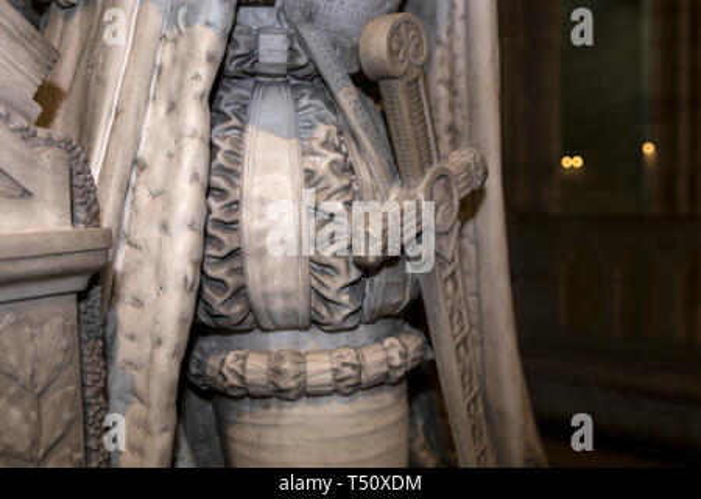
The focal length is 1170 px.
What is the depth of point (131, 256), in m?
1.160
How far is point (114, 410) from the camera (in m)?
1.164
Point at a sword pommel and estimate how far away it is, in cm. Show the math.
Location: (393, 47)
Endpoints: (363, 67), (422, 27)
Size in the image = sqrt((422 - 363)^2 + (67 - 27)^2) = 71 px
Actual size ≈ 7.4 cm
Depth = focal length * actual size / size in the image = 1170 * 7.4 / 71 = 121.9 cm
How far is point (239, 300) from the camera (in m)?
1.212
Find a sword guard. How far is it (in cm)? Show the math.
Location: (468, 170)
Endpoints: (461, 148), (474, 191)
Size in the image = sqrt((474 - 461)^2 + (191 - 148)^2) = 45 px
Actual size ≈ 4.9 cm
Depth = focal length * actual size / size in the image = 1170 * 4.9 / 45 = 127.4 cm
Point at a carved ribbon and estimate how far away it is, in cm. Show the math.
Location: (307, 368)
Endpoints: (192, 378), (422, 359)
Size in the image = sqrt((422 - 192)^2 + (378 - 359)^2) = 231 px
Actual size ≈ 24.3 cm
Depth = focal length * actual size / size in the image = 1170 * 24.3 / 231 = 123.1 cm
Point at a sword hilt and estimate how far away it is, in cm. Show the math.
Location: (402, 89)
Endpoints: (388, 16), (419, 183)
Size in the image = sqrt((419 - 388)^2 + (183 - 16)^2) = 170 px
Actual size ≈ 17.8 cm
Depth = focal length * actual size / size in the image = 1170 * 17.8 / 170 = 122.5 cm
